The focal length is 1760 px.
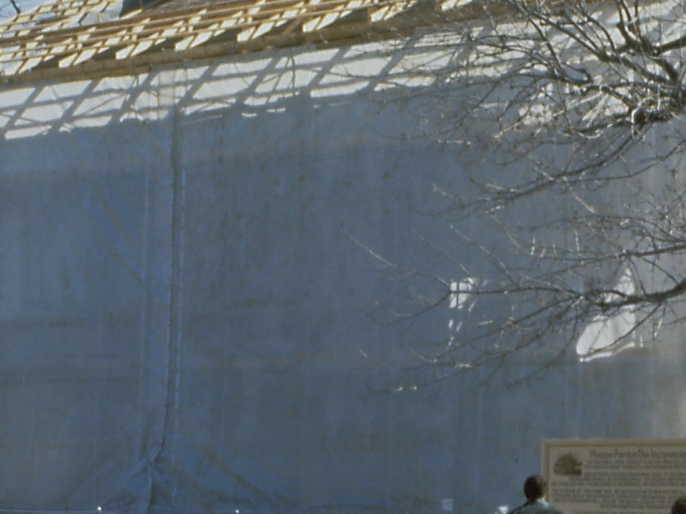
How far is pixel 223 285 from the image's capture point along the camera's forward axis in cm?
2209

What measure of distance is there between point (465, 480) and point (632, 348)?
2470 millimetres

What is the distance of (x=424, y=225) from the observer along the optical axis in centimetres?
2048

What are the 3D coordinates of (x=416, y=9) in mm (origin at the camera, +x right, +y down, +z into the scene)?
(828, -2790, 20048)

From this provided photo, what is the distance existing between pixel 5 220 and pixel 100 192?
1685mm

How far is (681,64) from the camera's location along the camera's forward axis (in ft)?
54.5

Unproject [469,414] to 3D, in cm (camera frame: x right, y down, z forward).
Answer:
(145, 180, 2008)

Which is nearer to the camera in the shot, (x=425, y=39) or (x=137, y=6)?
(x=425, y=39)

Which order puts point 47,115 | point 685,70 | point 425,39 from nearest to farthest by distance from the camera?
point 685,70
point 425,39
point 47,115

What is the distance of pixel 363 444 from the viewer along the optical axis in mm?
20676

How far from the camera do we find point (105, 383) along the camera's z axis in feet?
74.9

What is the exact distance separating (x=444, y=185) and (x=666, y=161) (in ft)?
9.23

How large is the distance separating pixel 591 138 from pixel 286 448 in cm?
574

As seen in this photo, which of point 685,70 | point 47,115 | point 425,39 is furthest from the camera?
point 47,115

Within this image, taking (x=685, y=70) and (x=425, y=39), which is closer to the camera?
(x=685, y=70)

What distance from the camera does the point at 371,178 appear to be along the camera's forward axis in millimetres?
21054

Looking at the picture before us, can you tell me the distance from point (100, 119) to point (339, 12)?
411 cm

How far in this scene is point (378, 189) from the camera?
68.8 ft

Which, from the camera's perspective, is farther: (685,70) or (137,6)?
(137,6)

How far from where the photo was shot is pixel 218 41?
882 inches

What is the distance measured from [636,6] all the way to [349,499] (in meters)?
7.55

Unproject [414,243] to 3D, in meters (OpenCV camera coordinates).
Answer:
(0.83, -0.16, 20.56)

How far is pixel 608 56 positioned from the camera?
1561cm
